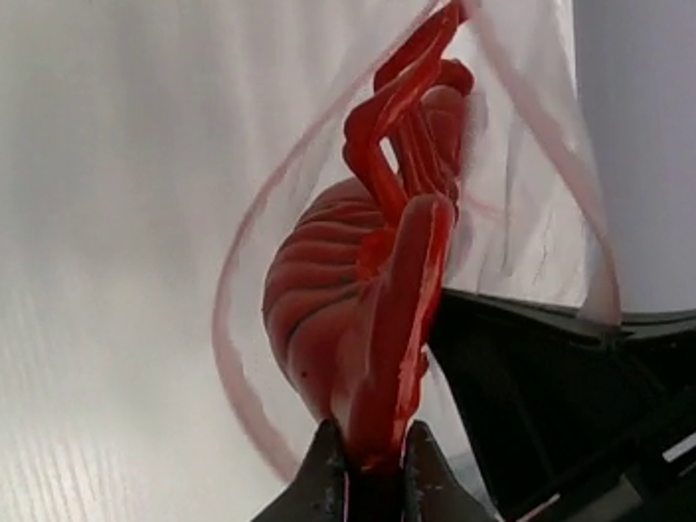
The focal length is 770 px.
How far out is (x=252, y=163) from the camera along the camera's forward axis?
0.478 m

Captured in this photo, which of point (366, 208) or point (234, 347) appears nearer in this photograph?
point (366, 208)

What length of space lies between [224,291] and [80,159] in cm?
11.0

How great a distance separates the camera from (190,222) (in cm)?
45.2

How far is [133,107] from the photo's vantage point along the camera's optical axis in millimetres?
429

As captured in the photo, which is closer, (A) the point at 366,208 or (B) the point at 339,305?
(B) the point at 339,305

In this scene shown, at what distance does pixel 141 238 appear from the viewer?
1.420 ft

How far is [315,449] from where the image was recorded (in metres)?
0.128

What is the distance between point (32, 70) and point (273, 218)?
15.7 cm

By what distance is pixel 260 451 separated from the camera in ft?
1.596

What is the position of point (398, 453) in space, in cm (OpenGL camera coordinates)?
(0.8, -3.2, -12.5)

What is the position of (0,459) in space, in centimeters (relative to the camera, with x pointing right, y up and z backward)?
(-17.4, -9.9, -38.5)

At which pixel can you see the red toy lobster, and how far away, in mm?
(352, 281), 157 mm

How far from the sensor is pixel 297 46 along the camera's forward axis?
498 millimetres

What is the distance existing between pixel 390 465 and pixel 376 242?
0.185ft

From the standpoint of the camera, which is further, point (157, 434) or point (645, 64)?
point (645, 64)

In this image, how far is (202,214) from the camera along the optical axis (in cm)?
45.7

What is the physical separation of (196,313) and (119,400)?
2.62 inches
